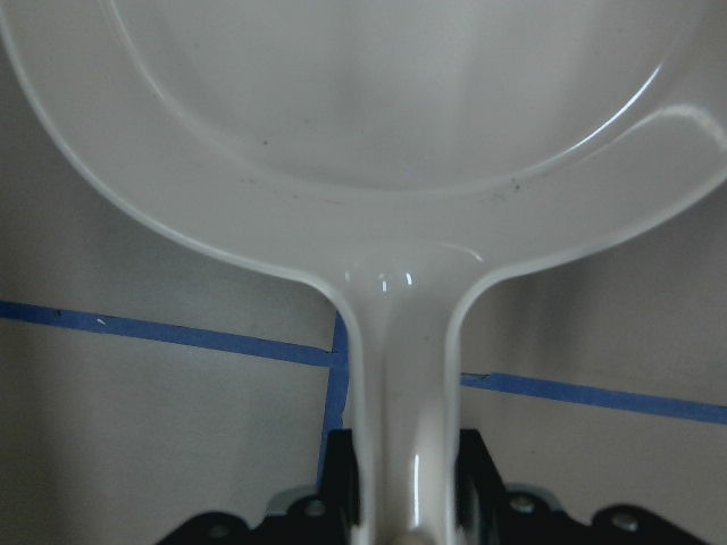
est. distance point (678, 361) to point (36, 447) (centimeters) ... 33.0
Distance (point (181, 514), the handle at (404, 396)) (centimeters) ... 21.7
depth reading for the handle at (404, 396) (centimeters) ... 14.6
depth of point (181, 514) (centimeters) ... 29.8
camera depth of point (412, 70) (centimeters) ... 18.3
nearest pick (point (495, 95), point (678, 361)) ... point (495, 95)
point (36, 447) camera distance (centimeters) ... 28.8
